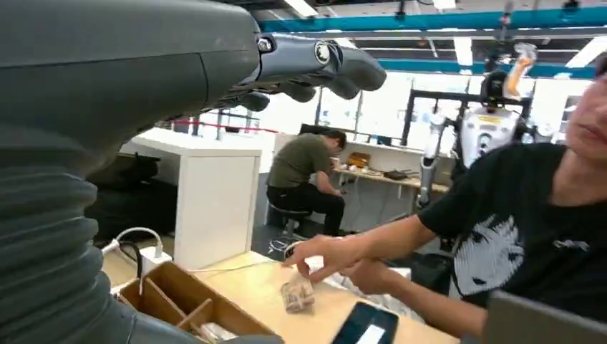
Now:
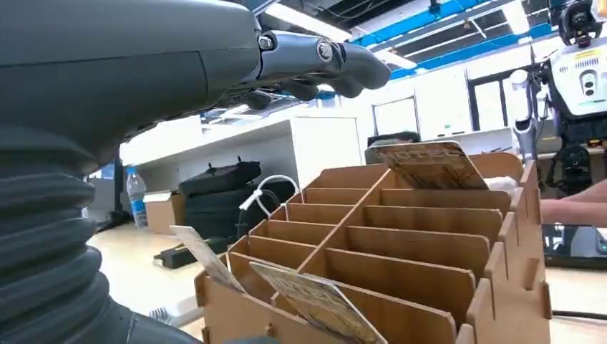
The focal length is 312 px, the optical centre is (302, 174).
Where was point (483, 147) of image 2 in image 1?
[398, 164]
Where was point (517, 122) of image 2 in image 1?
[424, 158]
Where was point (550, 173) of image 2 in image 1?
[435, 207]
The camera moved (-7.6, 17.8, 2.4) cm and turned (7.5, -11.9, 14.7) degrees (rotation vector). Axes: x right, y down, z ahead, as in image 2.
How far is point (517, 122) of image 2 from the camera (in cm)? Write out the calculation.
In image 1: (424, 158)
Lens distortion: small
Corrected for the turn = (424, 158) rotated by (-7.5, 11.9, -14.7) degrees = (501, 156)
Parallax in y = 156 - 122 = 34 px
Pixels from centre = 156 - 174 = -18 px
Depth = (focal length × move down - pixels from centre × move ahead) / parallax = (312 × 17.8 - (-18) × 2.4) / 34 = (5553.6 - (-43.2)) / 34 = 5596.8 / 34 = 164.6 cm
